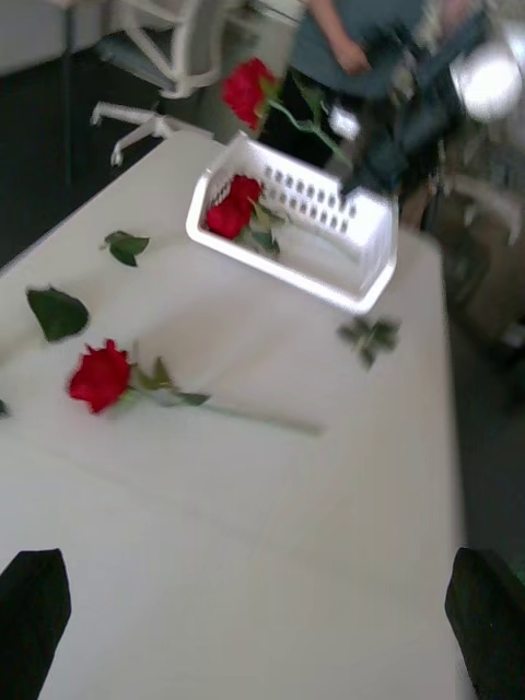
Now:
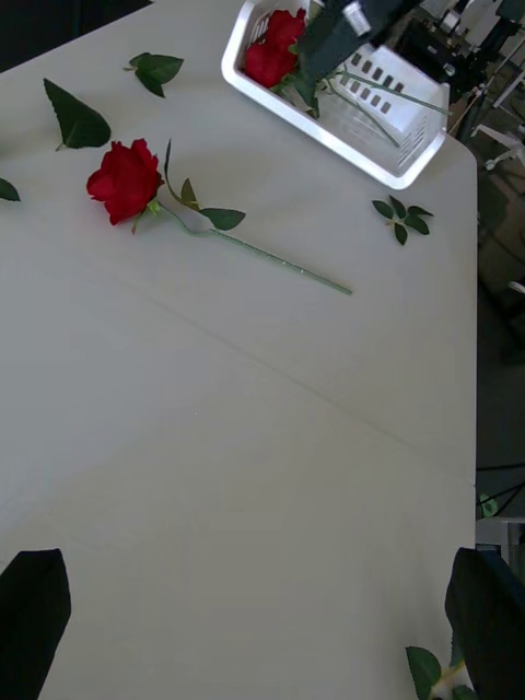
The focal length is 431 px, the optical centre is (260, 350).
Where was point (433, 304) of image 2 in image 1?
[405, 426]
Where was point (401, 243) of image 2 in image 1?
[369, 365]
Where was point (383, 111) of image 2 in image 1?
[341, 231]
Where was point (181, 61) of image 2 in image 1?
[147, 240]
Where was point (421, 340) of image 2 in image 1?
[395, 470]
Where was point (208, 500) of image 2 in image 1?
[192, 699]
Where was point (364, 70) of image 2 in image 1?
[319, 199]
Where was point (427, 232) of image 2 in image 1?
[394, 346]
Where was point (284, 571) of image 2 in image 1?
out of view
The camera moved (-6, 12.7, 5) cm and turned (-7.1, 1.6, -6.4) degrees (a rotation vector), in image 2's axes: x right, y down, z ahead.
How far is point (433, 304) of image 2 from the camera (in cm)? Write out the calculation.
In image 1: (405, 426)
Lens distortion: small
Without the rotation = (405, 426) rotated by (7.1, -1.6, 6.4) degrees = (383, 386)
Shift in y = 386 − 304 = 82 px
Pixels from centre = 386 − 350 = 36 px
Depth = (focal length × move down − pixels from centre × move ahead) / shift = (431 × 12.7 − 36 × 5) / 82 = (5473.7 − 180) / 82 = 5293.7 / 82 = 64.6 cm
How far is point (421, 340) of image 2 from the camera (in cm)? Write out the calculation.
In image 1: (395, 470)
Lens distortion: small
Without the rotation = (395, 470) rotated by (7.1, -1.6, 6.4) degrees = (368, 426)
Shift in y = 426 − 340 = 86 px
Pixels from centre = 426 − 350 = 76 px
Depth = (focal length × move down − pixels from centre × move ahead) / shift = (431 × 12.7 − 76 × 5) / 86 = (5473.7 − 380) / 86 = 5093.7 / 86 = 59.2 cm
